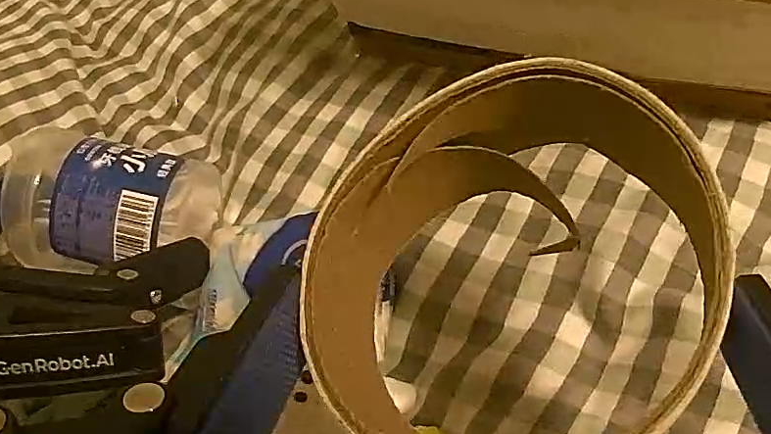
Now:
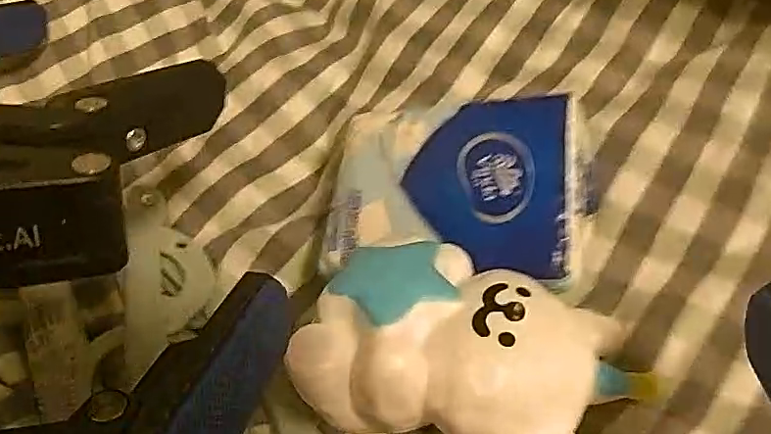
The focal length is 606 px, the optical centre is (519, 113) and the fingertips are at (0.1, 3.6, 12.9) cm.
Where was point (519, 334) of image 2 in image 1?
[310, 394]
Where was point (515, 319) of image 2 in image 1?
[308, 382]
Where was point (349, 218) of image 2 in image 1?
[208, 312]
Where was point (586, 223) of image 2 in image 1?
[385, 309]
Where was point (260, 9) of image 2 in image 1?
[151, 136]
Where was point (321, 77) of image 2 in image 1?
[200, 196]
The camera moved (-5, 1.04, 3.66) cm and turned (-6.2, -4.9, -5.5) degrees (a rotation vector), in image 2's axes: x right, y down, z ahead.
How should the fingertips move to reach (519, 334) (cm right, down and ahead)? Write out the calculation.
In image 1: (310, 394)
Lens distortion: too large to triangulate
Depth ~ 11.7 cm
Right of the camera ~ 0.0 cm
Down from the camera ~ 4.5 cm
Offset = (right, down, depth) - fingertips = (0.0, 4.5, 11.7) - (0.1, 3.6, 12.9) = (-0.1, 0.9, -1.2) cm
Between the fingers? yes
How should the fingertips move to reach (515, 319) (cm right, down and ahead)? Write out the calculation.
In image 1: (308, 382)
Lens distortion: too large to triangulate
Depth ~ 11.9 cm
Right of the camera ~ -0.1 cm
Down from the camera ~ 4.2 cm
Offset = (right, down, depth) - fingertips = (-0.1, 4.2, 11.9) - (0.1, 3.6, 12.9) = (-0.2, 0.6, -1.0) cm
Between the fingers? yes
